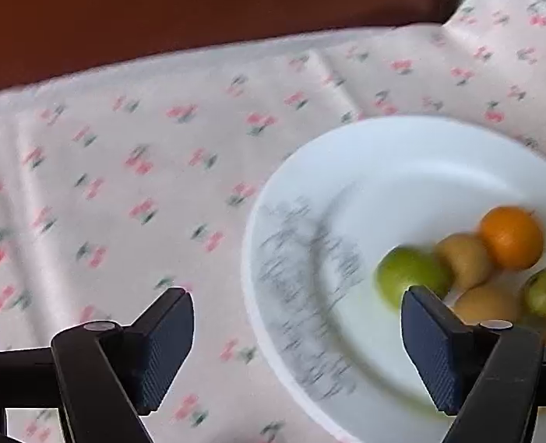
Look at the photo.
<question>what is distance of the point at (540, 167) to the camera</question>
<answer>Around 12.2 inches.</answer>
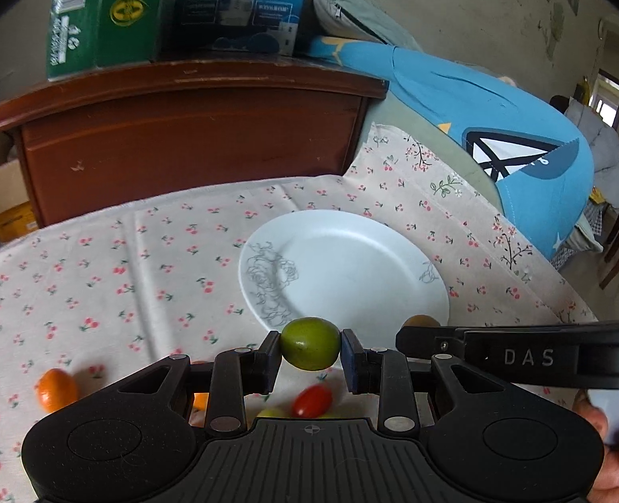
<question>what is distance of the point at (382, 295) to the camera</question>
<answer>Around 10.8 inches.</answer>
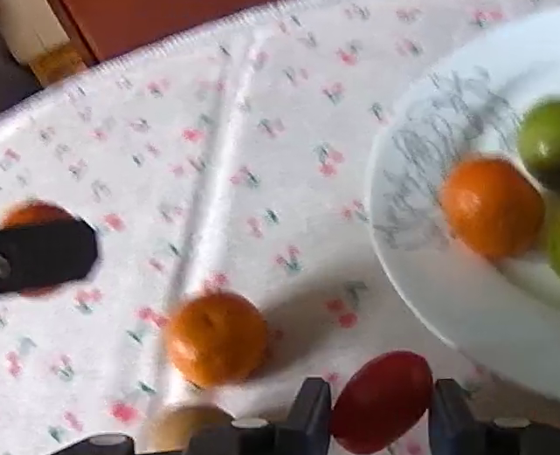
<question>what is distance of the point at (2, 251) to the camera</question>
<answer>Around 5.3 inches.</answer>
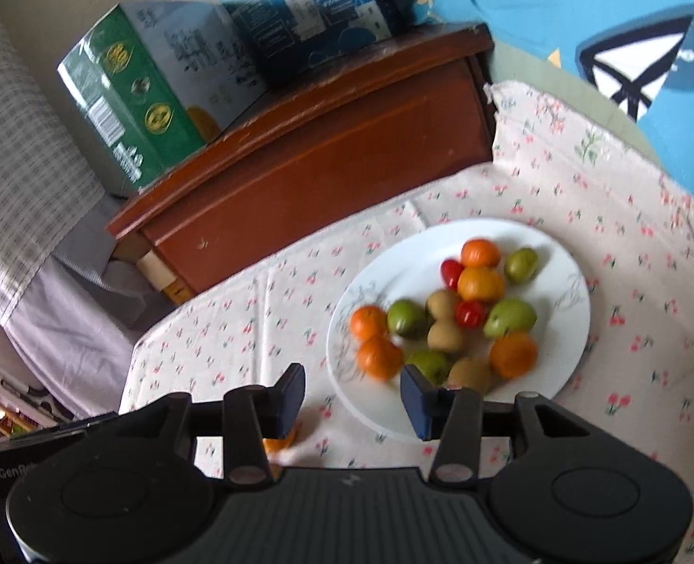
<question>what is distance of the point at (294, 40) to the camera</question>
<answer>Around 18.2 inches.</answer>
